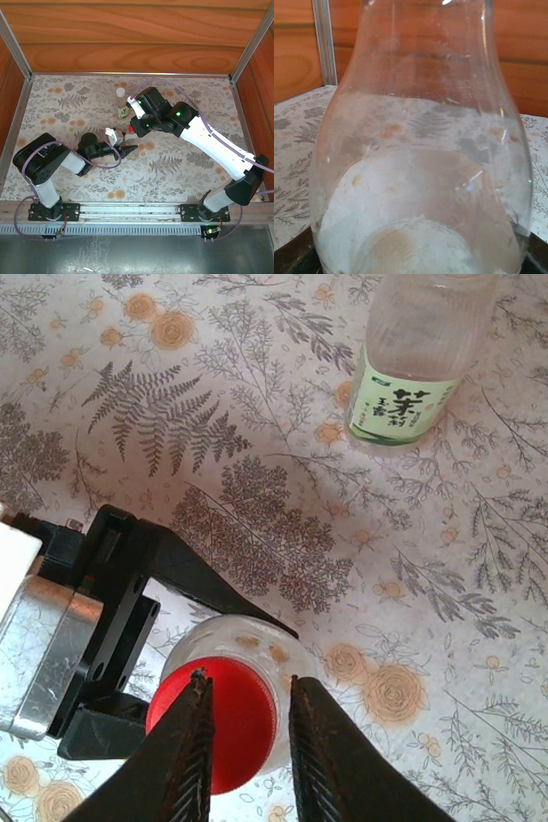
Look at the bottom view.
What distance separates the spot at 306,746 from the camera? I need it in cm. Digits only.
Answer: 8
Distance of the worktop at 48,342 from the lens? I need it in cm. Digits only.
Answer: 40
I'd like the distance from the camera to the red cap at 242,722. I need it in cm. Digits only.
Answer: 10
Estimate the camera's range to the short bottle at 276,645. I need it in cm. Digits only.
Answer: 17
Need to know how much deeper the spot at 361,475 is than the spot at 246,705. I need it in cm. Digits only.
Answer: 27
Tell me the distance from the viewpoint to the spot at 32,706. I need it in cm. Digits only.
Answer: 12
